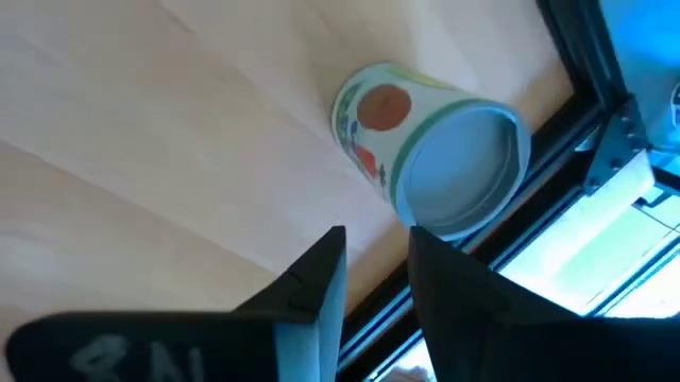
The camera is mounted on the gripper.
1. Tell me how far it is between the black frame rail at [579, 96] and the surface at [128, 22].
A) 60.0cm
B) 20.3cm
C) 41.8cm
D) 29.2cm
D
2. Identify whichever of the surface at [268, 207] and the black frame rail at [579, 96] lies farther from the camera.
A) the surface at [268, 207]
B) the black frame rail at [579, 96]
B
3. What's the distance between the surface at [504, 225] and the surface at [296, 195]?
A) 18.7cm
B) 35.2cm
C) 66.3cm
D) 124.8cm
A
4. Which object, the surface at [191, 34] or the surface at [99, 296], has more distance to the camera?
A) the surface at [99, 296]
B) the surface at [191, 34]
A
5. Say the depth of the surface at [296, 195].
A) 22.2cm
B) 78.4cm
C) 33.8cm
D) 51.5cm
A
